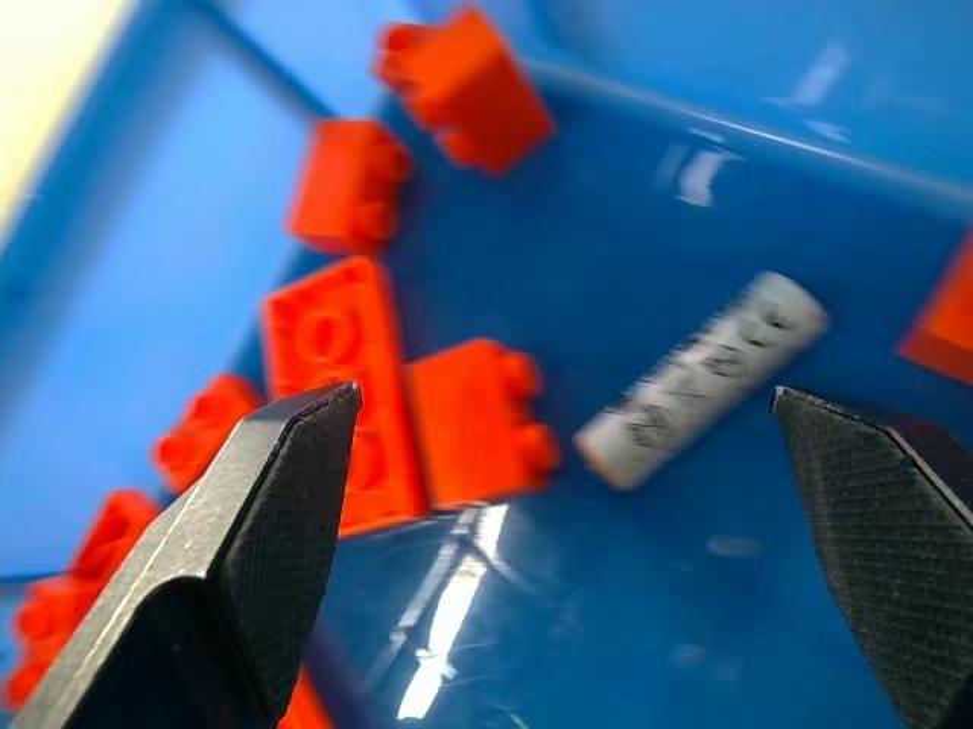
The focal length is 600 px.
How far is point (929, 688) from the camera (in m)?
0.06
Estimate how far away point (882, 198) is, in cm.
10.6
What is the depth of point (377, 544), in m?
0.13
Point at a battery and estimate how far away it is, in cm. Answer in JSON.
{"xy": [703, 381], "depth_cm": 10.9}
